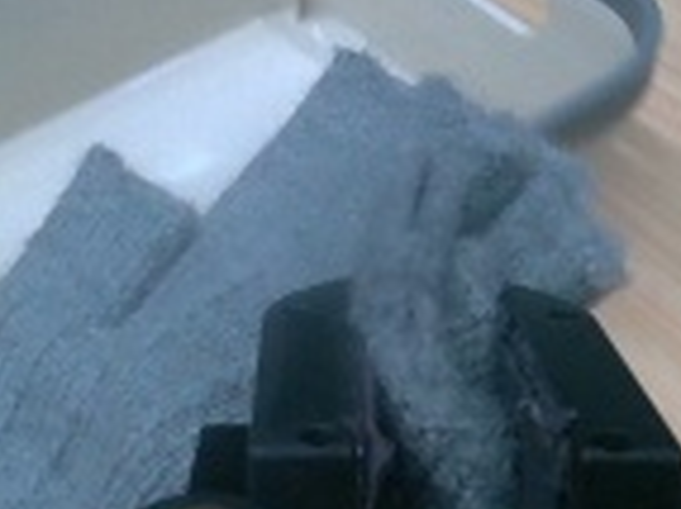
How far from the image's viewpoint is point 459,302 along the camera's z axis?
0.107 metres

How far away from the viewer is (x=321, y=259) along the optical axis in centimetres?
12.3

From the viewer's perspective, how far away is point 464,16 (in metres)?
0.358

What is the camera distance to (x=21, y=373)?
138 millimetres

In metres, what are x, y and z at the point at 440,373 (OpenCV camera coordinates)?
(0.010, 0.011, 0.099)

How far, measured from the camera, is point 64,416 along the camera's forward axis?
12.7cm

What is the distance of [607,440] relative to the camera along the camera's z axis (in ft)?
0.254

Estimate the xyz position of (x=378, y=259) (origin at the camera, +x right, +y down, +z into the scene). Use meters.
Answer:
(0.004, 0.001, 0.116)

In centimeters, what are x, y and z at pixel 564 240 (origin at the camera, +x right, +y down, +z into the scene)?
(2.4, -0.1, 11.4)

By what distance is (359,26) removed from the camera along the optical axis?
1.349 feet

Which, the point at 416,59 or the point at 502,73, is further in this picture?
the point at 416,59

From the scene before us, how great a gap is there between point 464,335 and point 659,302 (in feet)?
0.802

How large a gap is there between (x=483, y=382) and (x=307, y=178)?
0.047m

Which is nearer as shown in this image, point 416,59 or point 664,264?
point 664,264

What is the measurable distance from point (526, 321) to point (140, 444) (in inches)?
1.80

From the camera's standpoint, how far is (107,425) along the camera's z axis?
0.120 m

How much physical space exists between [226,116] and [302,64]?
39 mm

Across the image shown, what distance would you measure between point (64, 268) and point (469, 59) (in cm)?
24.3

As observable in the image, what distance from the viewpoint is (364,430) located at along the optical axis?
7.8 centimetres
